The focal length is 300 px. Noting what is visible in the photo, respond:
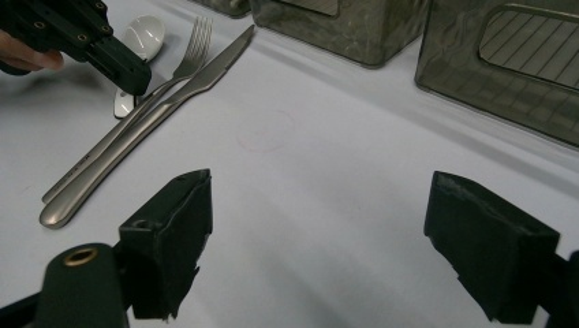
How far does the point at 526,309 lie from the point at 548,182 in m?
0.111

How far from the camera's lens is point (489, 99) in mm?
170

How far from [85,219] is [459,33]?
0.236 m

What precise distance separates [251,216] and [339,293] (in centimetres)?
5.8

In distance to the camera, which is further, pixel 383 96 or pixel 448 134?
pixel 383 96

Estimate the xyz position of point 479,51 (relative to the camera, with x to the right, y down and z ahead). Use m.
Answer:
(0.104, -0.062, 0.160)

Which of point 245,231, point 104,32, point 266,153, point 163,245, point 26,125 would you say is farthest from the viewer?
point 26,125

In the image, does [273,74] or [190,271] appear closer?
[190,271]

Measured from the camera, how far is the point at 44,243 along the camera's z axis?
16.6cm

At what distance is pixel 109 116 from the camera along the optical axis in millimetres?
232

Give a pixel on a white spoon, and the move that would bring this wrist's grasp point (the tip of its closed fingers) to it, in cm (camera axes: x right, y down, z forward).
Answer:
(142,33), offset (-15.0, -13.6, 17.3)

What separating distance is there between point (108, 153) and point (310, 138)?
136 millimetres

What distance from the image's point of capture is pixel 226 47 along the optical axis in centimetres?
27.6

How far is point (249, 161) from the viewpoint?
181mm

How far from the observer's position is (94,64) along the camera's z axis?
21.1cm

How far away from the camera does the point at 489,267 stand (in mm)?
70

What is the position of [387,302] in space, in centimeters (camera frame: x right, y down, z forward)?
(4.1, 5.7, 12.2)

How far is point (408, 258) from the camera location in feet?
0.431
